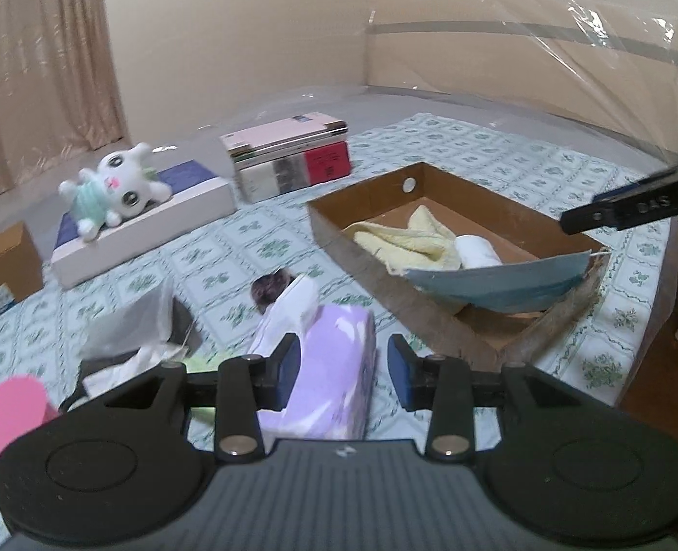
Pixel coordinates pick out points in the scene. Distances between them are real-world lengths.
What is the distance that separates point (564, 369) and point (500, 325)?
3.24 inches

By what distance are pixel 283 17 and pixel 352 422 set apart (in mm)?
1635

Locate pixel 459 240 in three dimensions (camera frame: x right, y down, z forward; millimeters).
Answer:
(146, -42, 421)

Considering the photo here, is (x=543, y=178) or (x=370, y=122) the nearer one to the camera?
(x=543, y=178)

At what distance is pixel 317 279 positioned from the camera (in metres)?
0.449

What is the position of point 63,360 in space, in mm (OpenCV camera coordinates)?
(-358, 117, 363)

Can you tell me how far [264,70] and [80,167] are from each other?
3.135 feet

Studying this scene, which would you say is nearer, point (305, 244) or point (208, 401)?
point (208, 401)

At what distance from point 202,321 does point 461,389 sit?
0.380 m

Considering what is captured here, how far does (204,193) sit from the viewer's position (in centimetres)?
58.5

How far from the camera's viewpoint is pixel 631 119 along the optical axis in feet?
2.633

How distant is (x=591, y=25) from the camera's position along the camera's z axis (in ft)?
2.499

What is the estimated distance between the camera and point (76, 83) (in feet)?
4.436

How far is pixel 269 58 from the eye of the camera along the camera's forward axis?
134.5 centimetres

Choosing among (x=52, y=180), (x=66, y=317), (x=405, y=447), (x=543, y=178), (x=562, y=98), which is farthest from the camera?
(x=52, y=180)

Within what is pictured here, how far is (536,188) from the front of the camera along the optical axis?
23.87 inches

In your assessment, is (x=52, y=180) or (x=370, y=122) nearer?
(x=370, y=122)

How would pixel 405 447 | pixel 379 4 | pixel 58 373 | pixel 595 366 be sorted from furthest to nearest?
pixel 379 4, pixel 58 373, pixel 595 366, pixel 405 447

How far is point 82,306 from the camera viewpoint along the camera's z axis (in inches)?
17.83

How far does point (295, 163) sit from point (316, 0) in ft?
4.062

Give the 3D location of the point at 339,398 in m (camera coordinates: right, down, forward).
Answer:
(0.000, 0.082, 0.232)

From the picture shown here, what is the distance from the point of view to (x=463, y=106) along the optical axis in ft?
3.876

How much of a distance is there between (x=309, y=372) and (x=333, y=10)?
174.7cm
